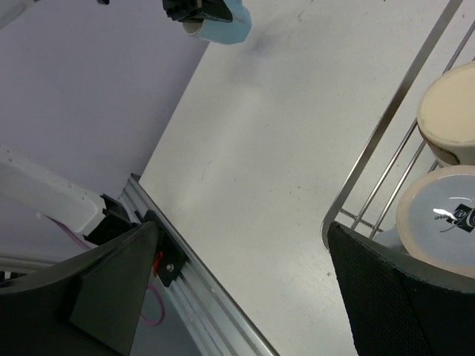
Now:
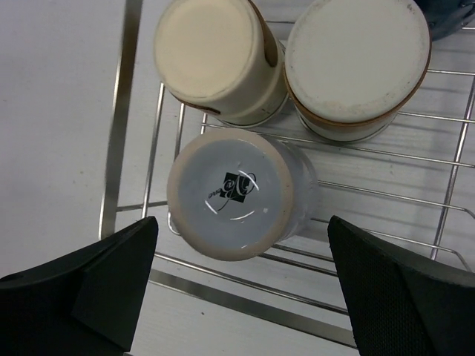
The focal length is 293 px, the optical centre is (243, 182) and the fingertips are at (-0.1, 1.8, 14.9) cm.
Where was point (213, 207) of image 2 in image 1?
[436, 227]
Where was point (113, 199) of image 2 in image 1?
[341, 203]
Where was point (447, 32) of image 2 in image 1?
out of view
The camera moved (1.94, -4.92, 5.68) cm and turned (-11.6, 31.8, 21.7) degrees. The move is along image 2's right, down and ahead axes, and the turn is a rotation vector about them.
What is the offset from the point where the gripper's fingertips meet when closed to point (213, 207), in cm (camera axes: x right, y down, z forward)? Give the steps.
Match in image 1: (436, 227)
Lens distortion: small
With the camera's turn undone = (436, 227) rotated by (11.6, -31.8, -21.7) degrees = (246, 130)
Parallax in y = 130 - 207 = -77 px
Pixels from centre = 130 - 182 = -52 px
Depth = (focal length × move down - pixels from centre × move ahead) / parallax = (293 × (-4.92) - (-52) × 5.68) / (-77) = (-1441.56 - (-295.36)) / (-77) = -1146.2 / (-77) = 14.9 cm
Right of the camera = (x - centre x) × depth / focal length = (213 - 243) × 14.9 / 293 = -1.5 cm
Down from the camera = (y - centre y) × depth / focal length = (207 - 182) × 14.9 / 293 = 1.3 cm
Offset = (right, down, depth) - fingertips = (-1.5, 1.3, 14.9) - (-0.1, 1.8, 14.9) = (-1.4, -0.5, 0.0) cm
Between the fingers? yes
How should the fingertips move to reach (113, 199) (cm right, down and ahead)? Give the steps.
Match in image 1: (341, 203)
Lens distortion: small
With the camera's turn undone = (341, 203) rotated by (11.6, -31.8, -21.7) degrees = (166, 137)
Parallax in y = 137 - 199 = -62 px
Pixels from centre = 137 - 182 = -45 px
Depth = (focal length × move down - pixels from centre × move ahead) / parallax = (293 × (-4.92) - (-45) × 5.68) / (-62) = (-1441.56 - (-255.6)) / (-62) = -1185.96 / (-62) = 19.1 cm
Right of the camera = (x - centre x) × depth / focal length = (113 - 243) × 19.1 / 293 = -8.5 cm
Down from the camera = (y - centre y) × depth / focal length = (199 - 182) × 19.1 / 293 = 1.1 cm
Offset = (right, down, depth) - fingertips = (-8.5, 1.1, 19.1) - (-0.1, 1.8, 14.9) = (-8.4, -0.7, 4.2) cm
Between the fingers? no
